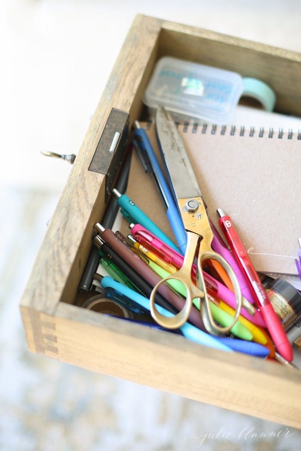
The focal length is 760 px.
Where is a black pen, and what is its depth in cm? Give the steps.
Pixel: (108, 224)
Edge pixels: (82, 290), (129, 153)
Span in the image = sqrt((129 - 82)**2 + (290 - 153)**2) = 145 px
True span ~ 12.1 cm
Depth = focal length * true span / span in the image = 760 * 12.1 / 145 = 63.4 cm
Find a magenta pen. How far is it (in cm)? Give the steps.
Pixel: (208, 278)
Edge pixels: (129, 225), (265, 324)
Span in the image = sqrt((265 - 129)**2 + (324 - 225)**2) = 168 px
True span ~ 13.1 cm
Depth = focal length * true span / span in the image = 760 * 13.1 / 168 = 59.3 cm
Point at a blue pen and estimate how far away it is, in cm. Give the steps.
Pixel: (191, 328)
Edge pixels: (100, 282), (264, 357)
Span in the image = sqrt((264 - 100)**2 + (357 - 282)**2) = 180 px
True span ~ 13.2 cm
Depth = focal length * true span / span in the image = 760 * 13.2 / 180 = 55.7 cm
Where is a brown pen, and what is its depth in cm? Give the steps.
Pixel: (147, 273)
Edge pixels: (95, 224), (205, 328)
Span in the image = sqrt((205 - 95)**2 + (328 - 224)**2) = 151 px
True span ~ 11.9 cm
Depth = focal length * true span / span in the image = 760 * 11.9 / 151 = 59.9 cm
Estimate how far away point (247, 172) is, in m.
0.664
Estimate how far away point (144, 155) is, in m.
0.671
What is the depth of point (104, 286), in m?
0.597
